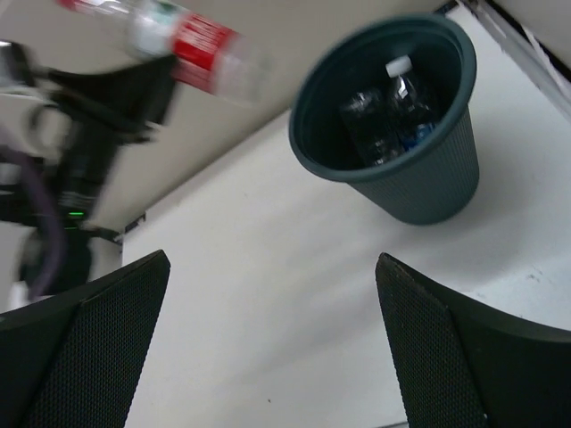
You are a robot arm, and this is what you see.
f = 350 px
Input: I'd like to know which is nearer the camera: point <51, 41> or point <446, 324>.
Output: Point <446, 324>
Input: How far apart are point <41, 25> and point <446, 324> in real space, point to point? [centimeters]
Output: Roughly 79.5 cm
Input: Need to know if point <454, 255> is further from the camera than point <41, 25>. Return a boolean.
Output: False
